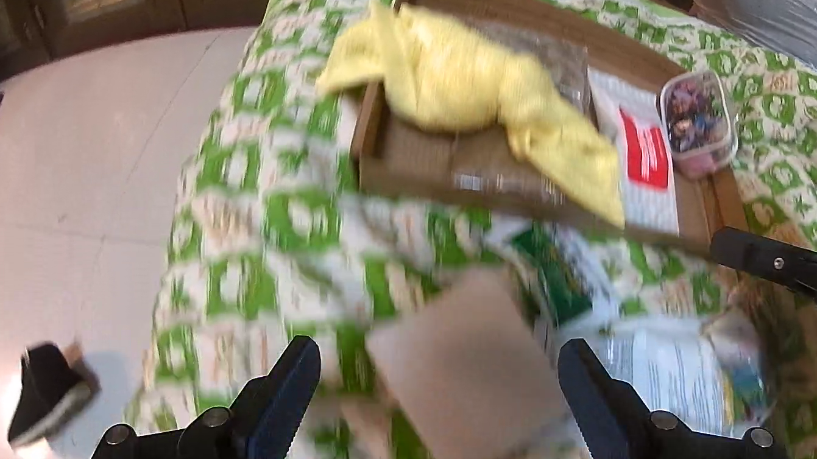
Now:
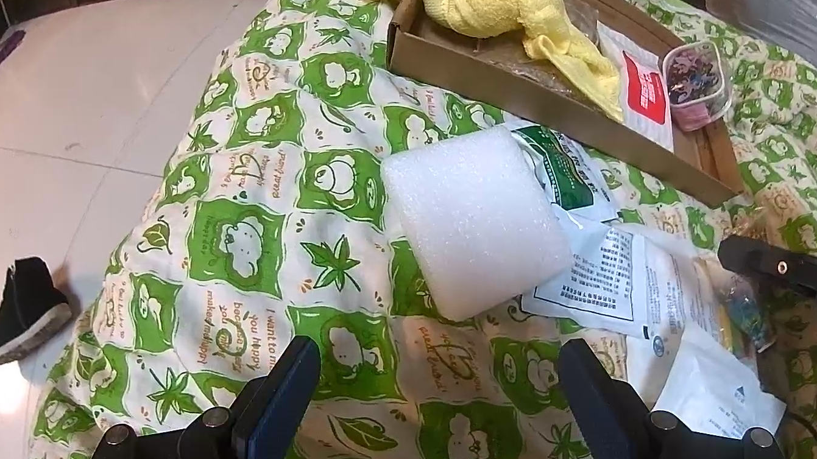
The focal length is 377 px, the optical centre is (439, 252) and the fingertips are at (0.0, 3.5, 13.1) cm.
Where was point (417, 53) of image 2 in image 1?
[387, 181]
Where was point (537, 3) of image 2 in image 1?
[519, 93]
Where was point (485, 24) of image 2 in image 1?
[461, 123]
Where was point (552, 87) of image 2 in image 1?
[544, 198]
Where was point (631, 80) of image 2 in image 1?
[630, 144]
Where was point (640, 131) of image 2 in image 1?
[641, 213]
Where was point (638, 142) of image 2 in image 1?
[640, 232]
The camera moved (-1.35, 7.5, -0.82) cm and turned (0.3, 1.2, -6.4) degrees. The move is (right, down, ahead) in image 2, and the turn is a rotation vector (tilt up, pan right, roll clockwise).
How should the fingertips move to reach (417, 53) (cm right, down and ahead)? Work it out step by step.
Same point in image 1: (387, 181)
Lens distortion: too large to triangulate
Depth by eye ≈ 19.2 cm
Right of the camera ≈ -1.2 cm
Down from the camera ≈ -11.2 cm
From the fingertips = (right, down, depth) - fingertips = (-1.2, -11.2, 19.2) - (0.0, 3.5, 13.1) = (-1.2, -14.7, 6.1) cm
Between the fingers? no
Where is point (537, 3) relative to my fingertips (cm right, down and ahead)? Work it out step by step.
Same point in image 1: (519, 93)
Lens distortion: too large to triangulate
Depth by eye ≈ 18.0 cm
Right of the camera ≈ 5.8 cm
Down from the camera ≈ -14.6 cm
From the fingertips = (right, down, depth) - fingertips = (5.8, -14.6, 18.0) - (0.0, 3.5, 13.1) = (5.8, -18.1, 4.9) cm
Between the fingers? no
